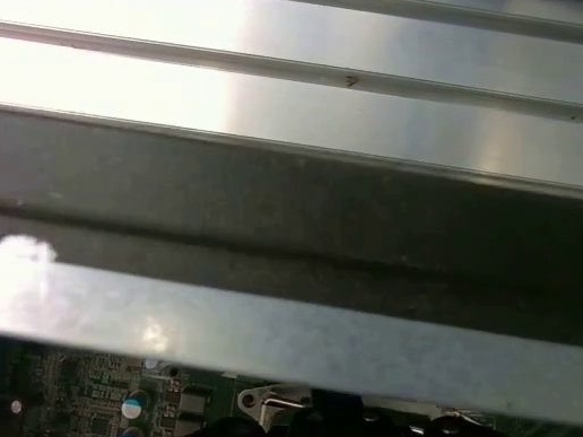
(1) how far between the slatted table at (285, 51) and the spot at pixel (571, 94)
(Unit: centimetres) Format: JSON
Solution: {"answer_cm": 14.3}
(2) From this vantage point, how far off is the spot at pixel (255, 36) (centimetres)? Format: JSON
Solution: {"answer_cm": 22.0}
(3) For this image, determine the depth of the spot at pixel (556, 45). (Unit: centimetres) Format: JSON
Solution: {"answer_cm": 21.5}
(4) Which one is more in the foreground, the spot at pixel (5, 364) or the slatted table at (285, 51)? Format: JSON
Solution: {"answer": "spot at pixel (5, 364)"}
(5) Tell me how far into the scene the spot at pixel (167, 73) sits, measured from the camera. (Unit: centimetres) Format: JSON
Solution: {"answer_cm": 22.0}
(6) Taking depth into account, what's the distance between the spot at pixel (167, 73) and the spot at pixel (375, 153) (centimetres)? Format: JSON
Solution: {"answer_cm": 10.9}
